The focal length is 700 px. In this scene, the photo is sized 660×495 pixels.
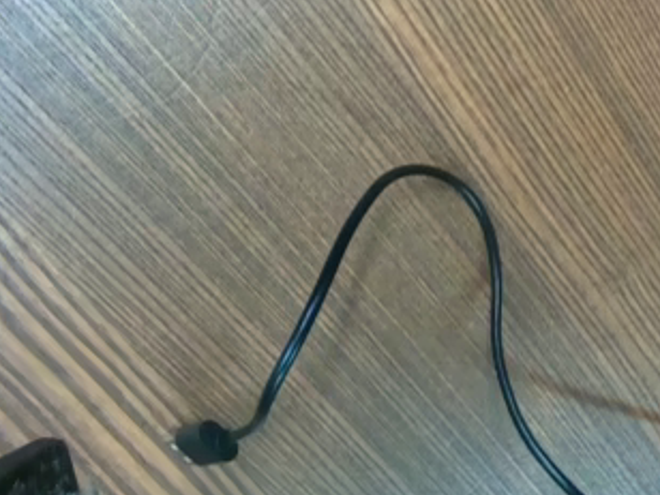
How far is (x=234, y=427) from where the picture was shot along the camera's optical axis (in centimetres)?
23.3

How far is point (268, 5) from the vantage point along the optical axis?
21.0 centimetres

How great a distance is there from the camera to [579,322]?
0.238m

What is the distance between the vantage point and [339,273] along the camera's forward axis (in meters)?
0.227

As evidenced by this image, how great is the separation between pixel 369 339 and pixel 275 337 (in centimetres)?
3.1

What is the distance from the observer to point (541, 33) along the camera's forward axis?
0.715ft

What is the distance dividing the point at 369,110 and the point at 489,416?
0.374ft

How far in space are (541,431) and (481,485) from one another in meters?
0.029

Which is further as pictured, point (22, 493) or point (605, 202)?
point (605, 202)

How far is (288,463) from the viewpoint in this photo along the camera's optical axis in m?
0.238

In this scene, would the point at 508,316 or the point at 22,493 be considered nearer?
the point at 22,493

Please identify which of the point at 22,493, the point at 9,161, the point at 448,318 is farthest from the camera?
the point at 448,318

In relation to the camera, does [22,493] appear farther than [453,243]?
No

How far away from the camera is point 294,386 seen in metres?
0.233

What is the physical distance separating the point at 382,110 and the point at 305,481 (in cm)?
12.6

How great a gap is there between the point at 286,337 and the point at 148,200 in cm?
6.0

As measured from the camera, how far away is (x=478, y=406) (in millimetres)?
240

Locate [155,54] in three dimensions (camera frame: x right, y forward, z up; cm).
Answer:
(-5.0, 21.0, 5.6)

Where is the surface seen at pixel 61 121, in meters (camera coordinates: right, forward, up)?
(-0.077, 0.211, 0.037)

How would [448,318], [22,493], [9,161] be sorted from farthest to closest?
[448,318] > [9,161] > [22,493]

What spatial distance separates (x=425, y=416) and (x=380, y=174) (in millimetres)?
85

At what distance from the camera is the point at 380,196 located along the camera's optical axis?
0.223 m

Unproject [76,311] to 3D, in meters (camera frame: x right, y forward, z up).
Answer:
(-0.076, 0.222, -0.019)
